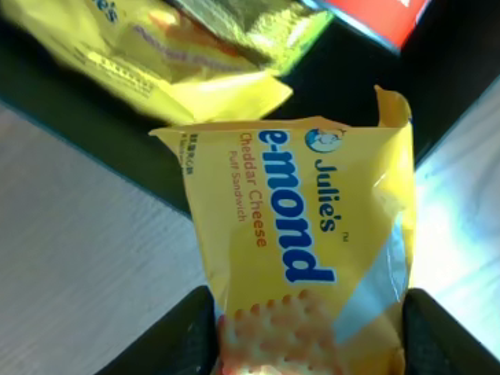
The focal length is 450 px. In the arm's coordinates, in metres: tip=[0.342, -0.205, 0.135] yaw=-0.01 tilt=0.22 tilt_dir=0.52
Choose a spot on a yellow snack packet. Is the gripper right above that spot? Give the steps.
Yellow snack packet: at (140, 29)
Spot straight below the gripper: (302, 309)
Gap right in the image ≈ -0.043 m
Gap up in the image ≈ 0.051 m
Image right, in the arm's axes = (cos(yaw), sin(yaw)) = (cos(-0.01), sin(-0.01)) = (1.000, -0.010)
Image up, in the arm's axes = (-sin(yaw), cos(yaw)) = (0.010, 1.000)
Move = gap right × image right + gap up × image up = -0.043 × (1.000, -0.010) + 0.051 × (0.010, 1.000) = (-0.042, 0.051) m
Target = tip + move = (0.342, -0.205) + (-0.042, 0.051) = (0.300, -0.154) m
Length of the move = √((-0.042)² + 0.051²) = 0.066 m
Lined up (within 0.02 m)? 0.066 ≥ 0.02, so no
